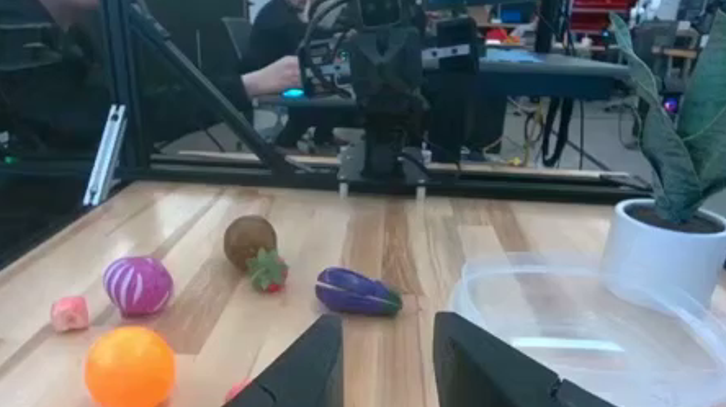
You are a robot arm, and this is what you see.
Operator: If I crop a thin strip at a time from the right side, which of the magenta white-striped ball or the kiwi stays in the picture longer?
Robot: the magenta white-striped ball
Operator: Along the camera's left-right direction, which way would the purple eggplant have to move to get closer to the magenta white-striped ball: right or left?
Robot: left
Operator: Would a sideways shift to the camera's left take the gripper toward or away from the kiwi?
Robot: toward
